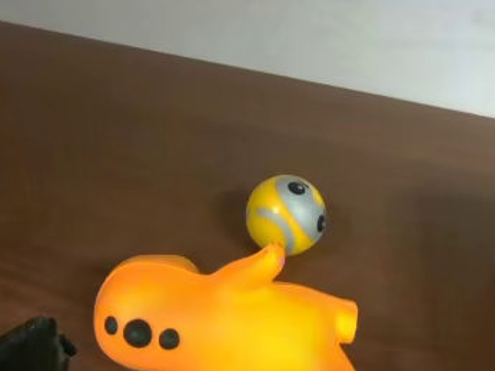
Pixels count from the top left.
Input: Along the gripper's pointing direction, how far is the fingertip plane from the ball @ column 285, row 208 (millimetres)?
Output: About 195 mm.
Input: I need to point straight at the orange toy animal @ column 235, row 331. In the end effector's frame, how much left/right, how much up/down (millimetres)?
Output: Move the gripper 25 mm to the left and 87 mm down.
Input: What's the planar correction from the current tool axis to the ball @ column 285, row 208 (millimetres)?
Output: In the gripper's frame, pointing the fingers straight at the ball @ column 285, row 208 calls for a shift of 3 mm to the left and 83 mm down.
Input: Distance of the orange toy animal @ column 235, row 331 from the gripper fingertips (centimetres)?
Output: About 12.8 cm straight-line.
